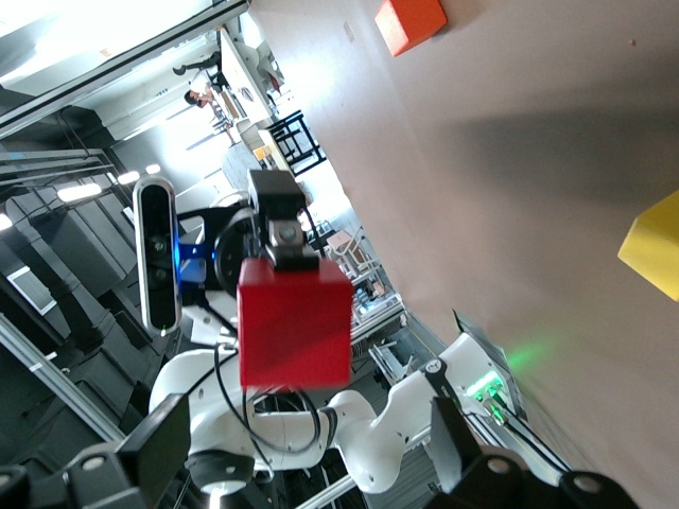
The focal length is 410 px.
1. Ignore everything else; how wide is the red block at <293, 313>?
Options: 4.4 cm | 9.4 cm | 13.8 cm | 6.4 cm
6.4 cm
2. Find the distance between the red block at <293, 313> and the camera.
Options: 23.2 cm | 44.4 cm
23.2 cm
